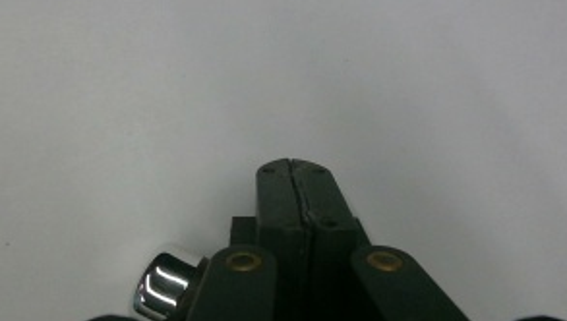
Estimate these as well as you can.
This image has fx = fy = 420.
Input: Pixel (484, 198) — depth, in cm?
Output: ~12 centimeters.
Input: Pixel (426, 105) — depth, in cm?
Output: ~13 centimeters.
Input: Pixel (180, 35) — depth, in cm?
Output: ~13 centimeters.
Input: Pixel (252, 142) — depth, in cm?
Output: ~12 centimeters.
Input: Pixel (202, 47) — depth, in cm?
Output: ~13 centimeters.
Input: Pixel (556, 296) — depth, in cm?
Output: ~11 centimeters.
